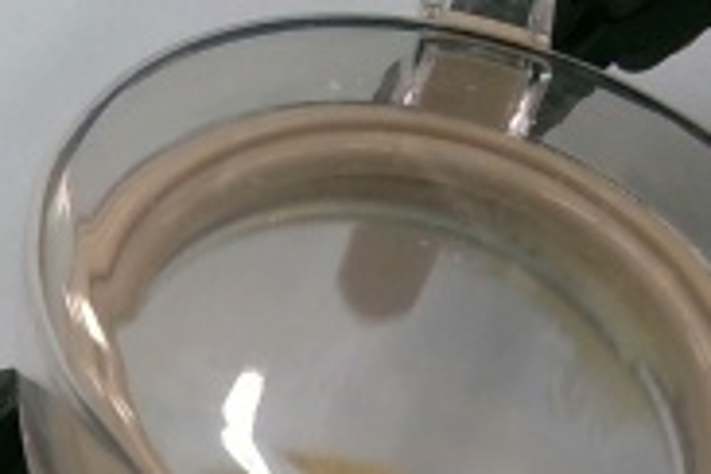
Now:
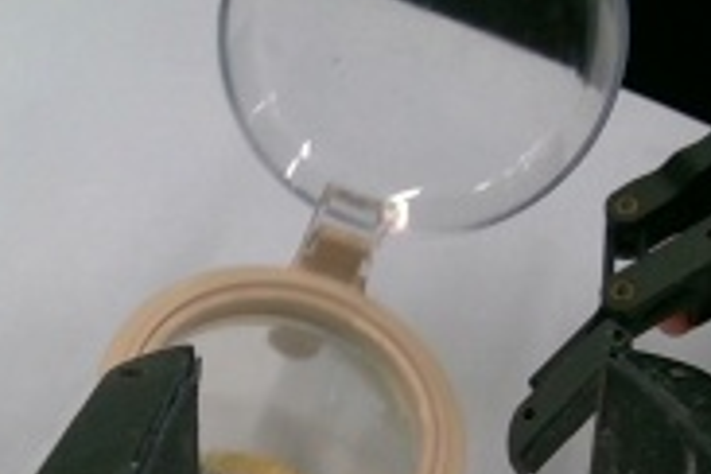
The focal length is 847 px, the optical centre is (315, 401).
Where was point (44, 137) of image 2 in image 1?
[34, 50]
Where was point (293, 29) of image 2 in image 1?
out of view
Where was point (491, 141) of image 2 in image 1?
out of view
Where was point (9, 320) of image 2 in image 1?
out of view
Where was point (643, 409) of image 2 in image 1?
on the gripper
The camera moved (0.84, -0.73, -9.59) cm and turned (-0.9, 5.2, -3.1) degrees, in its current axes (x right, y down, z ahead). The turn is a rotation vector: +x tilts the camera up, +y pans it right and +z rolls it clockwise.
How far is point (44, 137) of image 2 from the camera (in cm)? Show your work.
Match in image 1: (34, 50)
Lens distortion: small
Corrected for the turn = (34, 50) rotated by (0.9, -5.2, 3.1) degrees = (-36, 4)
Parallax in y = 4 - 137 = -133 px
Pixels from centre = 4 - 401 = -397 px
Depth = (focal length × move down - pixels from centre × move ahead) / parallax = (847 × (-0.73) - (-397) × (-9.59)) / (-133) = (-618.31 - 3807.23) / (-133) = -4425.54 / (-133) = 33.3 cm
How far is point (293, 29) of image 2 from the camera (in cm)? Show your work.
Match in image 1: out of view, so can't triangulate
Depth ≈ 17.2 cm
